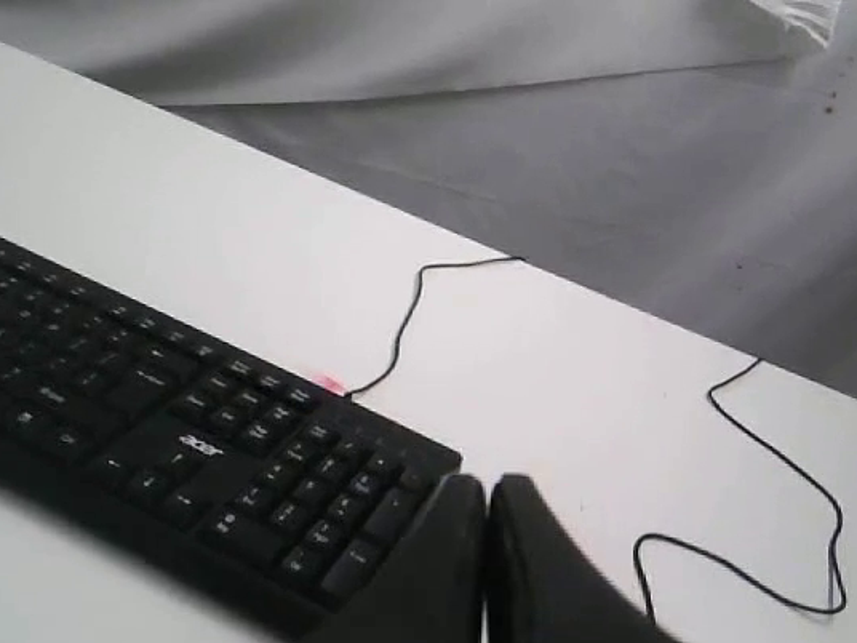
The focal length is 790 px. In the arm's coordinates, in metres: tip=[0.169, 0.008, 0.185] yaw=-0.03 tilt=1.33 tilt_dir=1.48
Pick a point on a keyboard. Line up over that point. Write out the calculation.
Keyboard: at (227, 471)
Going straight down, the gripper lands: below the image
Error right in the image ≈ -0.073 m
Error up in the image ≈ 0.203 m
Image right, in the arm's axes = (cos(yaw), sin(yaw)) = (cos(-0.03), sin(-0.03)) = (1.000, -0.030)
Image up, in the arm's axes = (-sin(yaw), cos(yaw)) = (0.030, 1.000)
Move = error right * image right + error up * image up = -0.073 * (1.000, -0.030) + 0.203 * (0.030, 1.000) = (-0.067, 0.205) m
New position = tip + move = (0.169, 0.008) + (-0.067, 0.205) = (0.102, 0.213) m
Length of the move = sqrt((-0.067)^2 + 0.205^2) = 0.216 m
Lined up to begin with (within 0.02 m)? 0.216 >= 0.02, so no
